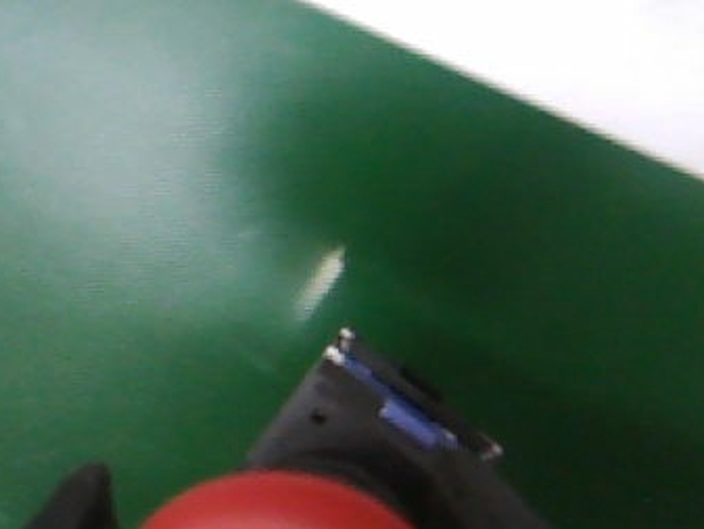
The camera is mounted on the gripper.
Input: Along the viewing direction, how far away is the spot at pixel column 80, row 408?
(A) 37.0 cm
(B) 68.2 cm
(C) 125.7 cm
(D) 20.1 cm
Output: (D)
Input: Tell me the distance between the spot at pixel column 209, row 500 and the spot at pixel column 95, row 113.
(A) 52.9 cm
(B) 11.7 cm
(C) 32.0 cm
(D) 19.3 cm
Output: (B)
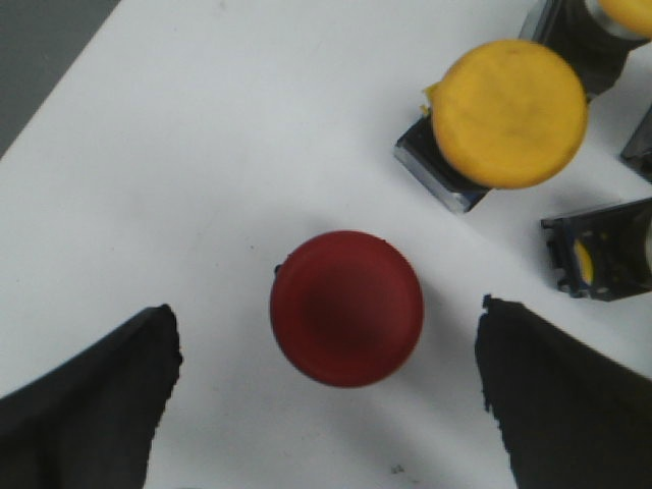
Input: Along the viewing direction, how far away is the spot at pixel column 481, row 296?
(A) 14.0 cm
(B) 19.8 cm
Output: (B)
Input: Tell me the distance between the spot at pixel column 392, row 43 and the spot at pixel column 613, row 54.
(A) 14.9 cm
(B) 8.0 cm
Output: (B)
